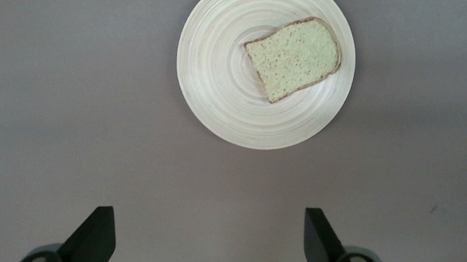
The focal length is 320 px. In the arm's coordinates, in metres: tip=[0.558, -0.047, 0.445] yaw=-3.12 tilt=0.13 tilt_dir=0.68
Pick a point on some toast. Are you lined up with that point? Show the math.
Toast: at (294, 58)
Where the gripper would land: (248, 99)
Error right in the picture ≈ 0.079 m
Error up in the picture ≈ 0.073 m
Picture right, in the arm's axes = (cos(yaw), sin(yaw)) = (cos(-3.12), sin(-3.12)) = (-1.000, -0.022)
Picture up, in the arm's axes = (-sin(yaw), cos(yaw)) = (0.022, -1.000)
Move = error right · picture right + error up · picture up = 0.079 · (-1.000, -0.022) + 0.073 · (0.022, -1.000) = (-0.077, -0.075) m
New position = tip + move = (0.558, -0.047) + (-0.077, -0.075) = (0.481, -0.122) m
Distance to move = √((-0.077)² + (-0.075)²) = 0.107 m
Lined up (within 0.02 m)? 0.107 ≥ 0.02, so no
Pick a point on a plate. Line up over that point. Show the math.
Plate: at (218, 77)
Where the gripper would land: (248, 99)
Error right in the picture ≈ -0.054 m
Error up in the picture ≈ 0.040 m
Picture right, in the arm's axes = (cos(yaw), sin(yaw)) = (cos(-3.12), sin(-3.12)) = (-1.000, -0.022)
Picture up, in the arm's axes = (-sin(yaw), cos(yaw)) = (0.022, -1.000)
Move = error right · picture right + error up · picture up = -0.054 · (-1.000, -0.022) + 0.040 · (0.022, -1.000) = (0.055, -0.039) m
New position = tip + move = (0.558, -0.047) + (0.055, -0.039) = (0.613, -0.086) m
Distance to move = √(0.055² + (-0.039)²) = 0.067 m
Lined up before moving (within 0.02 m)? 0.067 ≥ 0.02, so no
